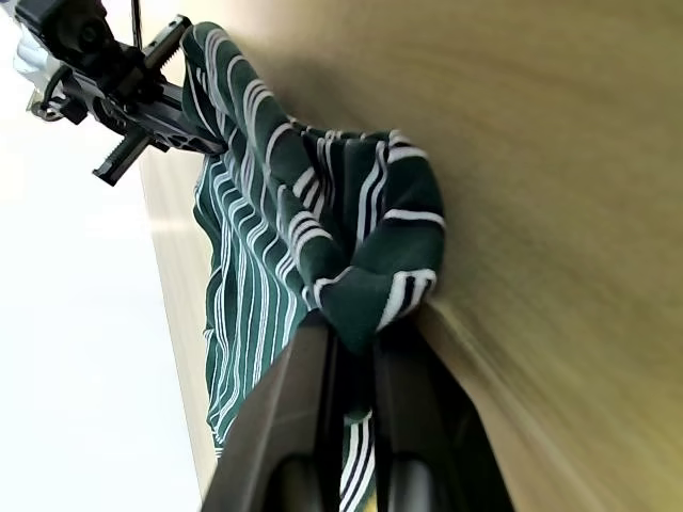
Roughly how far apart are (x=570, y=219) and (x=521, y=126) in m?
0.023

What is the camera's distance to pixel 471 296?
0.083 m

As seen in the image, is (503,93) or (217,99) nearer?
(503,93)

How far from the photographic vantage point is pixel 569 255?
0.214ft

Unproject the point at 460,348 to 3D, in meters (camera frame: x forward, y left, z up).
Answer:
(0.087, -0.031, -0.019)

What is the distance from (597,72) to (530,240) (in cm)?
3.3

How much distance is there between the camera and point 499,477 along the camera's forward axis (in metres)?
0.050

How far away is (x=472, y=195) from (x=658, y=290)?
4.1 centimetres

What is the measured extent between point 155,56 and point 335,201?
0.231m

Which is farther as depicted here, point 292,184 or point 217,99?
point 217,99

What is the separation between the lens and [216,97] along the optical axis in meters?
0.158

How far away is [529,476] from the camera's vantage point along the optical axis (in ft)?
0.247

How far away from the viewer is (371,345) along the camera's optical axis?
71 mm

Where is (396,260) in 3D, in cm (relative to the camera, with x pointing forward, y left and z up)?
(7.8, -1.2, 0.4)

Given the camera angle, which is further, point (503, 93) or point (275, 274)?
point (275, 274)

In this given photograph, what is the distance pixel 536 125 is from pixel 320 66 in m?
0.100

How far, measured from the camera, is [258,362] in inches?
7.25

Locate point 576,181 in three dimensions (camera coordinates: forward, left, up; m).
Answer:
(0.063, -0.045, 0.019)

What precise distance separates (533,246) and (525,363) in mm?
27

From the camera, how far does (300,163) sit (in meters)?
0.108

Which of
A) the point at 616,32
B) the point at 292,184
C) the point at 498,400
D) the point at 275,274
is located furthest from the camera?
the point at 275,274

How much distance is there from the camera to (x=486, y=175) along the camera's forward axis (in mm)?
78

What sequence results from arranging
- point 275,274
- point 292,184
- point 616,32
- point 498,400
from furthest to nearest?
point 275,274 > point 292,184 > point 498,400 > point 616,32
